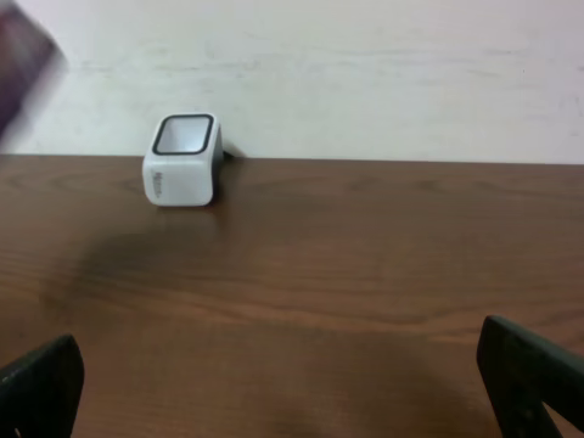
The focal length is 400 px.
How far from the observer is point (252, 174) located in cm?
57.1

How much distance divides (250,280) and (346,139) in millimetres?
299

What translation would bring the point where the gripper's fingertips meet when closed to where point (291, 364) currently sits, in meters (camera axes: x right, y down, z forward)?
(0.005, 0.072, 0.195)

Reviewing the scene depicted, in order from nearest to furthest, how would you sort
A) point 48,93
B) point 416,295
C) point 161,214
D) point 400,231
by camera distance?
point 416,295 < point 400,231 < point 161,214 < point 48,93

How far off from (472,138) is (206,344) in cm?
45.6

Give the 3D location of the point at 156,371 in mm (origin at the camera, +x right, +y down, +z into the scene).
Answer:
(-101, 113, 286)

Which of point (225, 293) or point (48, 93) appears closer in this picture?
point (225, 293)

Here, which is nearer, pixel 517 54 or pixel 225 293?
pixel 225 293

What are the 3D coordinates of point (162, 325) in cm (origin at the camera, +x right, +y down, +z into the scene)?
(-10.9, 8.9, 32.5)

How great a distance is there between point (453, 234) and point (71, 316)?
0.383 meters

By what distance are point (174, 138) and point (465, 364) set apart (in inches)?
16.04

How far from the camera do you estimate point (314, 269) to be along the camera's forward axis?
384 millimetres

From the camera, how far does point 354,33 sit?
510 millimetres

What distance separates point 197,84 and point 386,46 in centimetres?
26.6

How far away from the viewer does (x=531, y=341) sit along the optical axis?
0.078 metres

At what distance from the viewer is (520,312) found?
13.06 inches

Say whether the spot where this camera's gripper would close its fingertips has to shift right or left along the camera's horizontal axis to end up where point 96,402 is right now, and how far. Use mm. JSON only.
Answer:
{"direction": "left", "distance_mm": 130}

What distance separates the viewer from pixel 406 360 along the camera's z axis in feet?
0.960

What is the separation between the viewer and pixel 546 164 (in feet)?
1.860

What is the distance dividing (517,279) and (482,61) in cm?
29.2

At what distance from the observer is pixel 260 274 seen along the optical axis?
378mm

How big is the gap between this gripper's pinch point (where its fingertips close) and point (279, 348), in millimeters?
219

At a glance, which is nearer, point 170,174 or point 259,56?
point 170,174

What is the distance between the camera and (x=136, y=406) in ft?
0.857

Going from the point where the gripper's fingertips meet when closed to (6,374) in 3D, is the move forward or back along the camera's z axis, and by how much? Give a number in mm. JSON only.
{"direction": "back", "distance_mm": 22}

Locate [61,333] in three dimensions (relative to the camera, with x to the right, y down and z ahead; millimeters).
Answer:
(-192, 96, 316)

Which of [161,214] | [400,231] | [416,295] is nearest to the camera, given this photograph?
[416,295]
